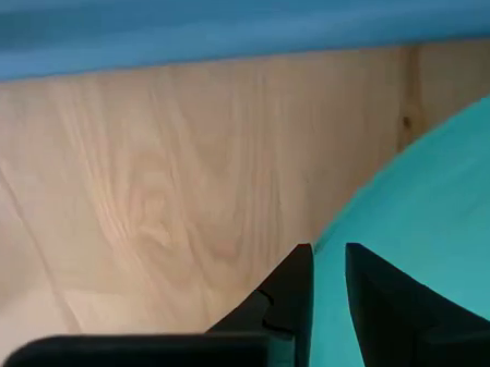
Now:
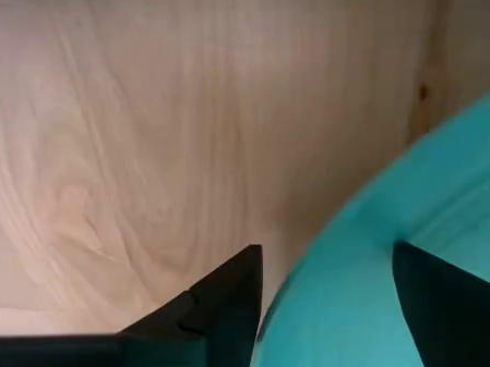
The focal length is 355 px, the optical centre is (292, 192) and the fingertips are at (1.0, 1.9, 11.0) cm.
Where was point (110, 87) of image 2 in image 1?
[182, 122]
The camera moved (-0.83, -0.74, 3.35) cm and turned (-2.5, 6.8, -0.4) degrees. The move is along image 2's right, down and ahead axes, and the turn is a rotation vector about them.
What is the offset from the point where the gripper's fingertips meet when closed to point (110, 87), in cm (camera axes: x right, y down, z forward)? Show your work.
Same point in image 1: (182, 122)
Lens distortion: small
Corrected for the turn = (182, 122) rotated by (2.5, -6.8, 0.4) degrees = (133, 101)
Disparity in x = 133 - 110 = 23 px
Pixels from centre = 133 - 292 = -159 px
Depth = (focal length · move right - pixels from centre · move ahead) / disparity = (355 · (-0.83) - (-159) · 3.35) / 23 = (-294.65 - (-532.65)) / 23 = 238 / 23 = 10.3 cm
Right of the camera = (x - centre x) · depth / focal length = (110 - 292) · 10.3 / 355 = -5.3 cm
Down from the camera = (y - centre y) · depth / focal length = (87 - 192) · 10.3 / 355 = -3.0 cm
From the fingertips = (right, down, depth) - fingertips = (-5.3, -3.0, 10.3) - (1.0, 1.9, 11.0) = (-6.3, -4.9, -0.7) cm
Between the fingers? no
